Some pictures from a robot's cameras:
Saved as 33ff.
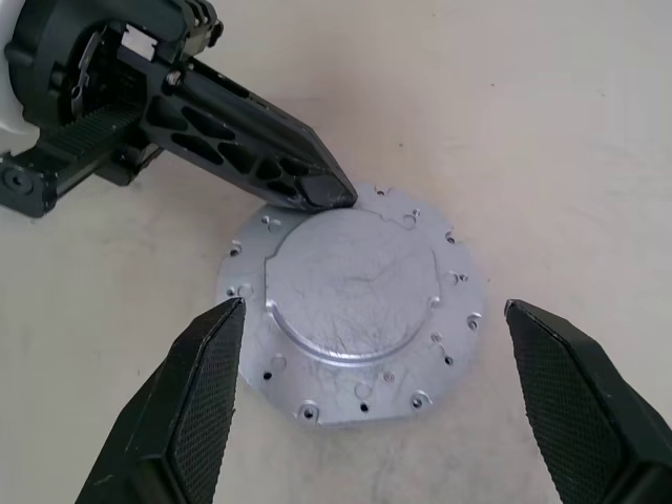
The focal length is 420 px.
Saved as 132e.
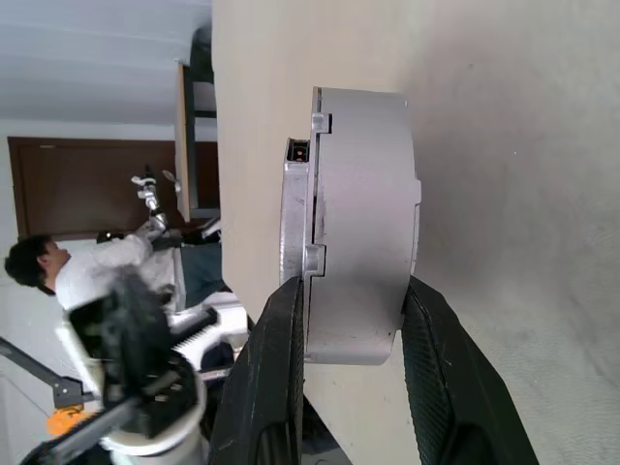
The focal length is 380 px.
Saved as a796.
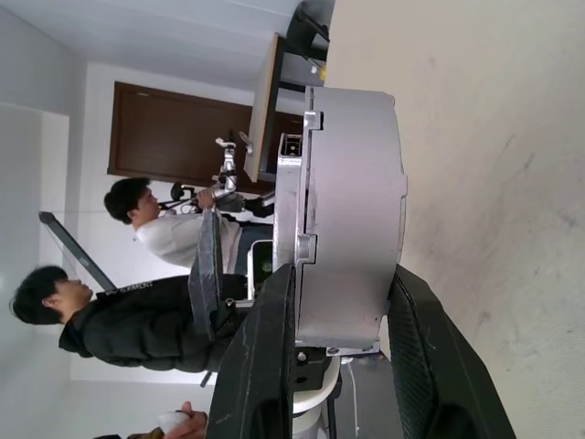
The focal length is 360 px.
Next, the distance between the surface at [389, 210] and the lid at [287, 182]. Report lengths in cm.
Approximately 3.0 centimetres
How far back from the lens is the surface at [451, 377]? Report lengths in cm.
Approximately 6.5 centimetres
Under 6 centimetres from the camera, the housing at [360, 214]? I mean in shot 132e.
Nope
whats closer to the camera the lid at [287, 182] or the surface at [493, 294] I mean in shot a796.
The lid at [287, 182]
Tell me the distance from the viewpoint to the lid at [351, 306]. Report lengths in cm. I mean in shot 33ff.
Approximately 14.5 centimetres
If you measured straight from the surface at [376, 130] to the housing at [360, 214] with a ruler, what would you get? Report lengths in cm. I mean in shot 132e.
Approximately 2.3 centimetres
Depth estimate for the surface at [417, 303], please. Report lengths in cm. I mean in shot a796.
Approximately 7.7 centimetres
